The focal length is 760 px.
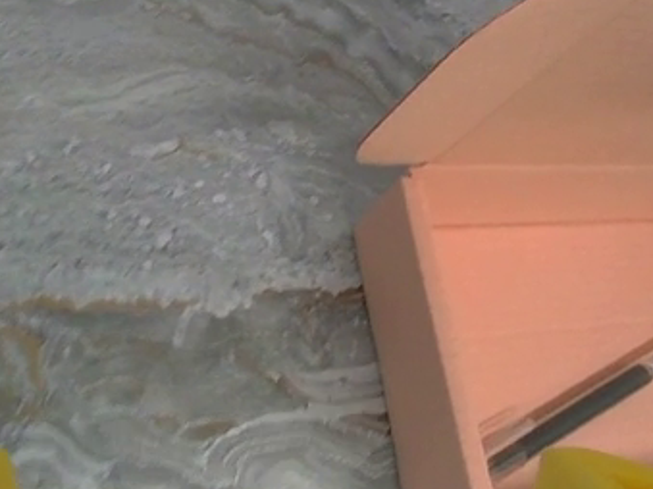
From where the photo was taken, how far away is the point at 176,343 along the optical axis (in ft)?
0.697

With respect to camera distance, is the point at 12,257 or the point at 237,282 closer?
the point at 12,257

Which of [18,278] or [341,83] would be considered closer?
[18,278]

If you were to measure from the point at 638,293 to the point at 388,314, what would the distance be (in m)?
0.110

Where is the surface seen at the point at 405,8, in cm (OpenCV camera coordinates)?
(3.0, -9.1, 28.9)

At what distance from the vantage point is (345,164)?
255mm

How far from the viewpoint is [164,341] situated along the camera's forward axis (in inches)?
8.32

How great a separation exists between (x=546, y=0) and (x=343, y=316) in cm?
12.1

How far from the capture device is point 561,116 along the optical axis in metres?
0.193

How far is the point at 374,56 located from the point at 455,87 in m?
0.114

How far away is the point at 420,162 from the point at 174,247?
75 millimetres

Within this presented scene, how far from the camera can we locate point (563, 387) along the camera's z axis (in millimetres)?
256

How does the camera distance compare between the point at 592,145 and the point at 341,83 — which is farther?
the point at 341,83

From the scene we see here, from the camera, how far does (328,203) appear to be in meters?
0.247

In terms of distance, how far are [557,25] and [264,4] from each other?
0.457ft

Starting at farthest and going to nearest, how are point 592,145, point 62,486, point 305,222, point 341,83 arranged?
1. point 341,83
2. point 305,222
3. point 592,145
4. point 62,486

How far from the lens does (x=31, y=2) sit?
0.230 m

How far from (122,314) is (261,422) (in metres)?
0.049

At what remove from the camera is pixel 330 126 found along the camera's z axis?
25.7 cm

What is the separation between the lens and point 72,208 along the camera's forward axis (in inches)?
8.40

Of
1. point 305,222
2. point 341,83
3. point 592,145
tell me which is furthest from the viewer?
point 341,83

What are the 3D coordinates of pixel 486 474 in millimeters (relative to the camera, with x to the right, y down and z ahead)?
(38, 55, 189)

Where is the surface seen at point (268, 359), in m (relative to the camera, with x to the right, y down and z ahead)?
(-0.017, 0.033, 0.221)
